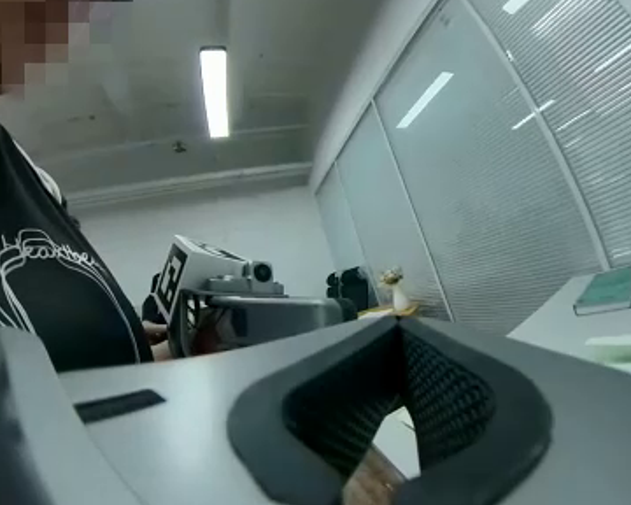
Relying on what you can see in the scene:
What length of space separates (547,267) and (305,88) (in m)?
3.511

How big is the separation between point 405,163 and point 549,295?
4.216ft

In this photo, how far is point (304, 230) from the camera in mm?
4158

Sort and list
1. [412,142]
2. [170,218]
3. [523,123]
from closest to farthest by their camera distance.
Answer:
1. [523,123]
2. [412,142]
3. [170,218]

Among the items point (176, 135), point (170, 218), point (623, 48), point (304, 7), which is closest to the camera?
point (623, 48)

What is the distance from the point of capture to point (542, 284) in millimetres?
971

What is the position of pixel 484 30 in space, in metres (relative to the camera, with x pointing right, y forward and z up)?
(0.743, 0.794, 1.051)

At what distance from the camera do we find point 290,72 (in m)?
2.963

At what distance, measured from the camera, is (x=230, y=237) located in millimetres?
4113

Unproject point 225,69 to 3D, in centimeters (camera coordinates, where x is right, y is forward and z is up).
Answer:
(-84.2, 192.7, 143.2)

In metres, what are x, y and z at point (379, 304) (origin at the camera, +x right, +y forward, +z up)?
(0.664, 2.862, -0.574)

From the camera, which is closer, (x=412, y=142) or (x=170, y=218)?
(x=412, y=142)

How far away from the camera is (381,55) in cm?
163.3

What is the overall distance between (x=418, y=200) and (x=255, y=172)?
8.948 ft

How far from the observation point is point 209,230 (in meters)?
4.115

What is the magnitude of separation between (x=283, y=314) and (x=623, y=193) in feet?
3.702

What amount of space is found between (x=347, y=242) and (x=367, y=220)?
0.724 metres

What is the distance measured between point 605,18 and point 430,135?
1.150 m

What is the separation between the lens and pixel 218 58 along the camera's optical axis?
5.921 feet

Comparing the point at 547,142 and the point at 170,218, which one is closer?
the point at 547,142

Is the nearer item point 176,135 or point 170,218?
point 176,135

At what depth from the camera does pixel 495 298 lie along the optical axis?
1296 mm

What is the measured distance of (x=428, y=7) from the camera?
3.380 ft
